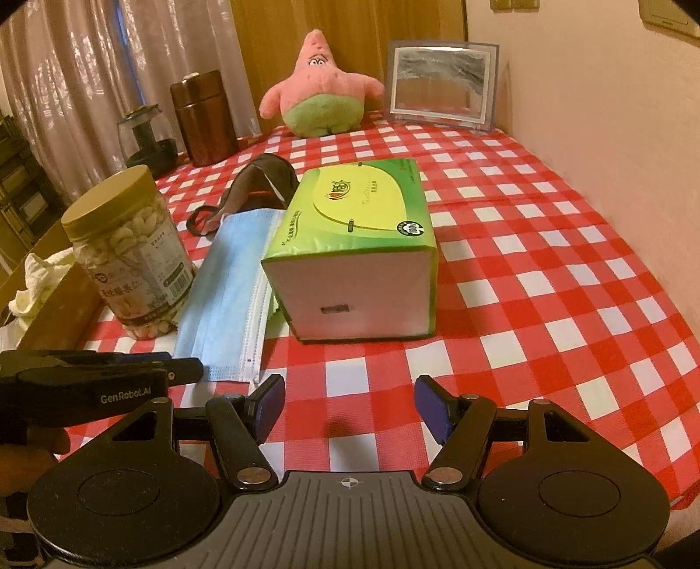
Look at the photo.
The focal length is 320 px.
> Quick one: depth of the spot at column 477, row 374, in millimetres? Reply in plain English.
From the viewpoint of this photo, the spot at column 477, row 374 is 197 millimetres away.
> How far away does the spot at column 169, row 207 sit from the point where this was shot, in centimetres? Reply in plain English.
The spot at column 169, row 207 has a depth from the camera of 47.0 centimetres.
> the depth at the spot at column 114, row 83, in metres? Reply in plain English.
Measured from the camera, the spot at column 114, row 83 is 1.049 metres away.
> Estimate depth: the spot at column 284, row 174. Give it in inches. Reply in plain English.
Along the camera's viewing axis, the spot at column 284, row 174 is 11.8 inches out.
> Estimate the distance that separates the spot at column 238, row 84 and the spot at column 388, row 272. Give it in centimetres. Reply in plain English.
The spot at column 388, row 272 lies at a distance from the spot at column 238, row 84 of about 157.4 centimetres.
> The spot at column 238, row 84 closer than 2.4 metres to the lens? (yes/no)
yes
